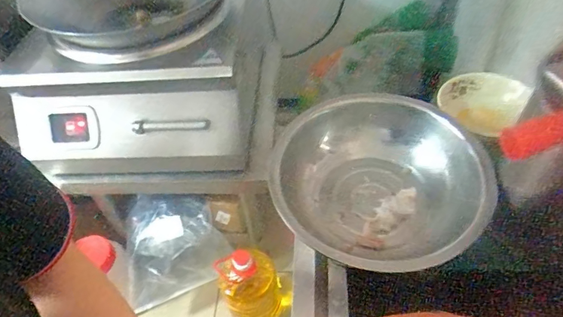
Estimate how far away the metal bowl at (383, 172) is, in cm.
54.1
